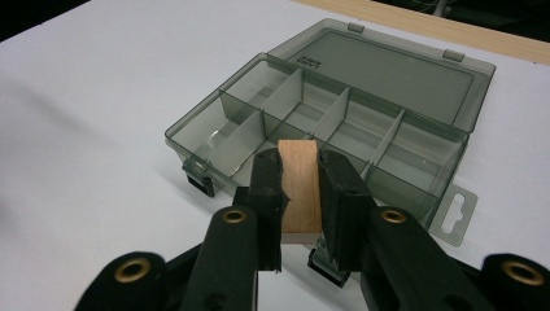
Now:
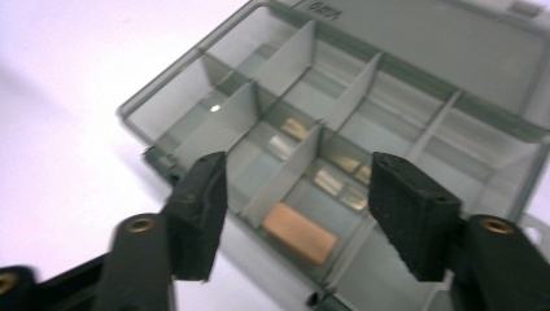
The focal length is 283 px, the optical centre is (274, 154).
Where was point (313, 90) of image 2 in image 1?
[303, 117]
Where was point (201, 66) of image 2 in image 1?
[221, 103]
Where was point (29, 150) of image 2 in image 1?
[86, 171]
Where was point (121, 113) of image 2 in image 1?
[166, 135]
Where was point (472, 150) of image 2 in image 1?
[424, 154]
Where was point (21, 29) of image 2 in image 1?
[76, 84]
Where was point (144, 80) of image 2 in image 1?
[174, 117]
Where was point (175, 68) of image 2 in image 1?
[203, 104]
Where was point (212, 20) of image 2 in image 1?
[223, 71]
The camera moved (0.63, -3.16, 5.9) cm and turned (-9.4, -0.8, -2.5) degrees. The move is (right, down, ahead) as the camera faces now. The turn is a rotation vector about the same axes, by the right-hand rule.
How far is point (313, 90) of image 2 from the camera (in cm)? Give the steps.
Same point in image 1: (303, 117)
Lens distortion: small
With the camera's turn undone = (303, 117) rotated by (9.4, 0.8, 2.5) degrees = (311, 70)
Disparity in y = 70 − 90 = -20 px
Pixels from centre = 70 − 154 = -84 px
Depth = (focal length × move down − pixels from centre × move ahead) ÷ disparity = (283 × (-3.16) − (-84) × 5.9) ÷ (-20) = (-894.28 − (-495.6)) ÷ (-20) = -398.68 ÷ (-20) = 19.9 cm
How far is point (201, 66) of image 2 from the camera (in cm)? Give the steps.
Same point in image 1: (221, 103)
Lens distortion: small
With the camera's turn undone = (221, 103) rotated by (9.4, 0.8, 2.5) degrees = (226, 51)
Disparity in x = 226 − 201 = 25 px
Pixels from centre = 226 − 274 = -48 px
Depth = (focal length × move right − pixels from centre × move ahead) ÷ disparity = (283 × 0.63 − (-48) × 5.9) ÷ 25 = (178.29 − (-283.2)) ÷ 25 = 461.49 ÷ 25 = 18.5 cm
